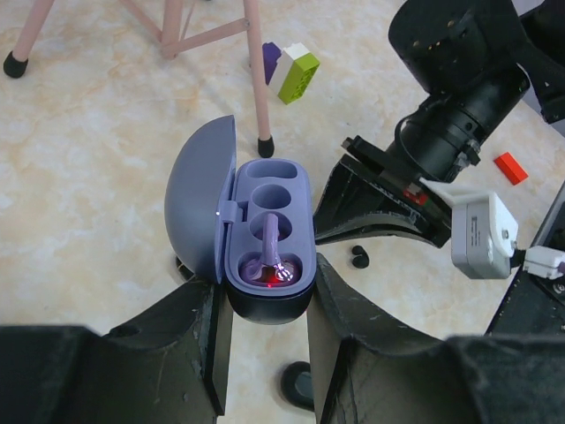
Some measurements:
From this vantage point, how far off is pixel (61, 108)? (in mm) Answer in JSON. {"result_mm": 404}
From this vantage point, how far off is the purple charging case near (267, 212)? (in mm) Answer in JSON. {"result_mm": 121}
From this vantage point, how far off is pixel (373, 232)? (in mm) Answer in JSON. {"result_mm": 339}
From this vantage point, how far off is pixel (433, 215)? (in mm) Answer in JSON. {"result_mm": 281}
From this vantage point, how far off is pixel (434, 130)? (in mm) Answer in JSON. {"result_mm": 293}
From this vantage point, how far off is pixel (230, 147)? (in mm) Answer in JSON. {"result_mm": 116}
